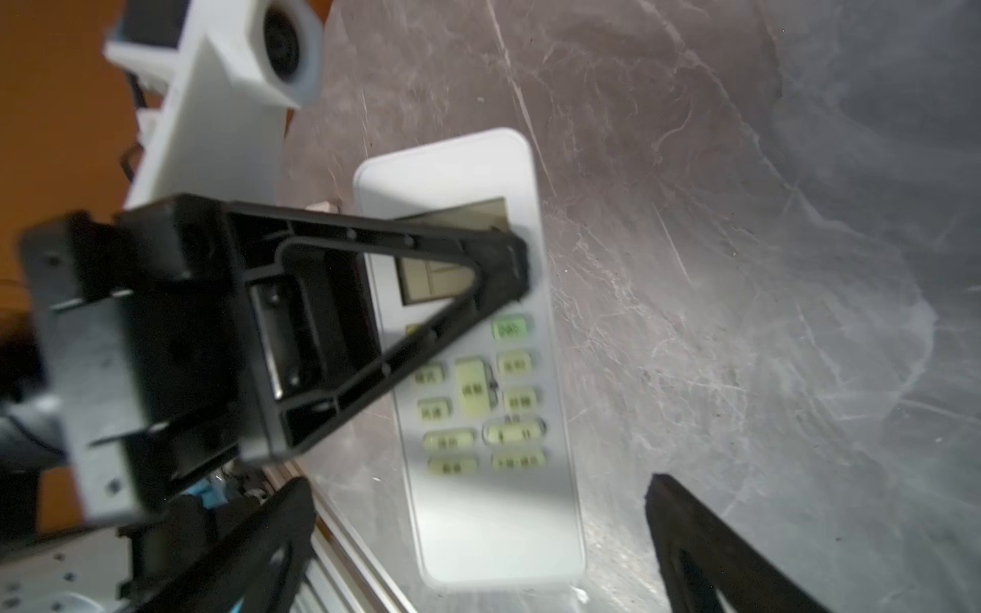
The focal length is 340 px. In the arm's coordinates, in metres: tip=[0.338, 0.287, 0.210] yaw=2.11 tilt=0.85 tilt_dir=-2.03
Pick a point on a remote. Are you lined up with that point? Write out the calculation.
Remote: at (498, 530)
Spot straight below the gripper: (497, 481)
Error right in the picture: about -0.003 m
Error up in the picture: about -0.015 m
Picture right, in the arm's axes = (cos(yaw), sin(yaw)) = (cos(2.11), sin(2.11)) = (-0.513, 0.858)
Picture up, in the arm's axes = (-sin(yaw), cos(yaw)) = (-0.858, -0.513)
Move = error right * picture right + error up * picture up = -0.003 * (-0.513, 0.858) + (-0.015) * (-0.858, -0.513) = (0.014, 0.005) m
Goal = tip + move = (0.338, 0.287) + (0.014, 0.005) = (0.352, 0.292) m
Distance to move = sqrt(0.014^2 + 0.005^2) = 0.015 m
Lined up (within 0.02 m)? 0.015 < 0.02, so yes
